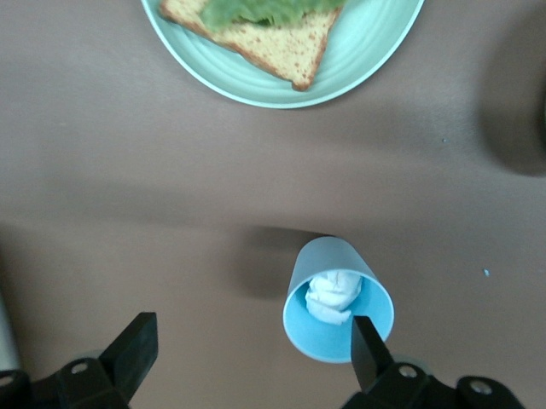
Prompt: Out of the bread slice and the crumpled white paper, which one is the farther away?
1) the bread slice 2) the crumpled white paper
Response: 2

